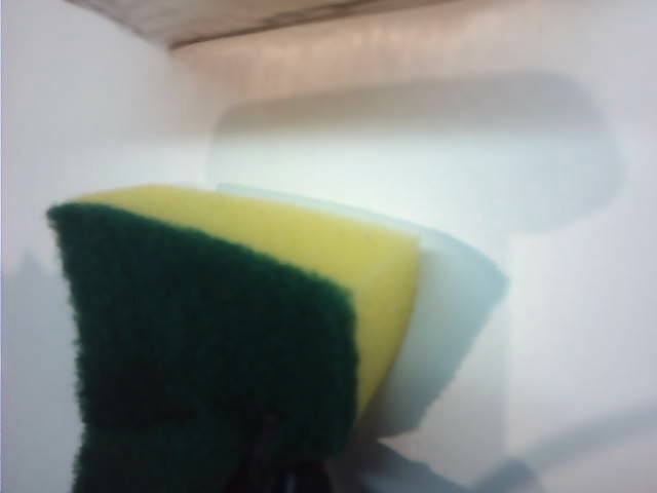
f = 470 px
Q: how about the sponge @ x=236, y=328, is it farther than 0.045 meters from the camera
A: yep
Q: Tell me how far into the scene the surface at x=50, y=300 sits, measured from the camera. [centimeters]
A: It's 17.3 centimeters away.
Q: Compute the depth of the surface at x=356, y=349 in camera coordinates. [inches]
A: Around 3.3 inches.
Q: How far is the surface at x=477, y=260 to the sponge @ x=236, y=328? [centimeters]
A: I get 4.7 centimeters.
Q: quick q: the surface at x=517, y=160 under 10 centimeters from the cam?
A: yep
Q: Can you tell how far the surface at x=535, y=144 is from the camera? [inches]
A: 2.9 inches from the camera.
